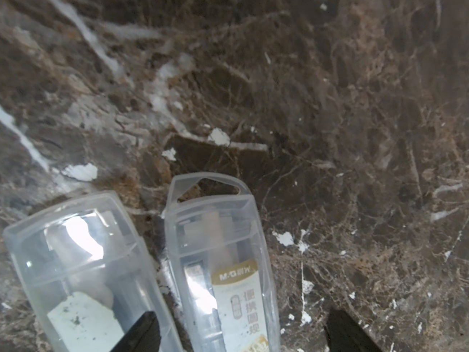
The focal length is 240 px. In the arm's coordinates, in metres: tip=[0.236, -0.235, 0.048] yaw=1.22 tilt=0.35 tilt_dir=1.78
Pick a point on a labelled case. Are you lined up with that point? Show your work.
Labelled case: pixel (225, 285)
Spot straight below the gripper: (230, 293)
Error right in the image ~ -0.002 m
Error up in the image ~ 0.003 m
Image right, in the arm's axes = (cos(yaw), sin(yaw)) = (cos(1.22), sin(1.22)) = (0.344, 0.939)
Image up, in the arm's axes = (-sin(yaw), cos(yaw)) = (-0.939, 0.344)
Move = error right * image right + error up * image up = -0.002 * (0.344, 0.939) + 0.003 * (-0.939, 0.344) = (-0.004, -0.001) m
Goal = tip + move = (0.236, -0.235) + (-0.004, -0.001) = (0.232, -0.236) m
Length of the move = sqrt((-0.004)**2 + (-0.001)**2) = 0.004 m
Lined up (within 0.02 m)? 0.004 < 0.02, so yes
